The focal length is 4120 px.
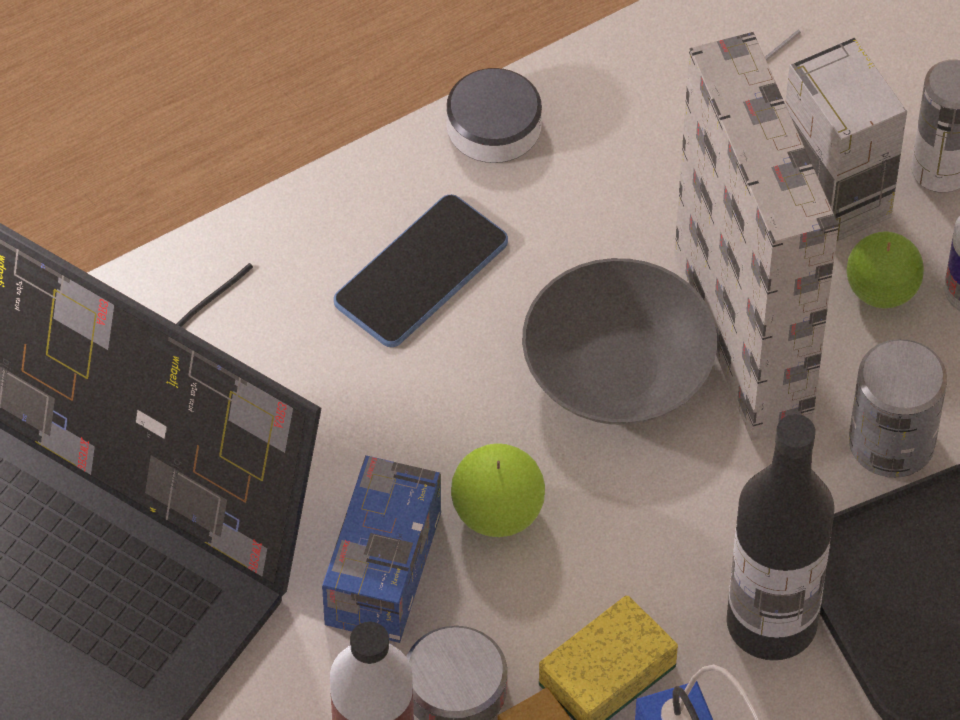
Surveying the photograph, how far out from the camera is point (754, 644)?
338.5 cm

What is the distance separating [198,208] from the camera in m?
4.44

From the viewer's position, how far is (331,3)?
4593mm

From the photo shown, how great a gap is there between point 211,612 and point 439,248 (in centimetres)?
41.1

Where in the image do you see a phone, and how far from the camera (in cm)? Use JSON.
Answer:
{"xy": [420, 270], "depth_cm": 359.7}

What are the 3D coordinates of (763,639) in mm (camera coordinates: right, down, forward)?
(232, 229, 3372)

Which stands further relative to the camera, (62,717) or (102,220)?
(102,220)

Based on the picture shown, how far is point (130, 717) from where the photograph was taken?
3.36 m

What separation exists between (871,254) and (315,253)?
0.49 metres

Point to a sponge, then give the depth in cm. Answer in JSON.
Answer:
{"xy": [608, 662], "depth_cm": 335.6}

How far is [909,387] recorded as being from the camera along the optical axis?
11.196ft

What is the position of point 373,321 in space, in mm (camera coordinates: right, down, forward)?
(-92, -33, 3568)

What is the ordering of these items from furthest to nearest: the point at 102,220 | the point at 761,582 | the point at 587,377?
the point at 102,220 → the point at 587,377 → the point at 761,582

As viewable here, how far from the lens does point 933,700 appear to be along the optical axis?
11.077ft

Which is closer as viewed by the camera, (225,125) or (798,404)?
(798,404)

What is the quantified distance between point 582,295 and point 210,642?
45.7cm

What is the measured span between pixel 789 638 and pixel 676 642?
0.10 metres

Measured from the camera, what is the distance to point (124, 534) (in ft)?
11.31

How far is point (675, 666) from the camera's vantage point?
3.39 metres
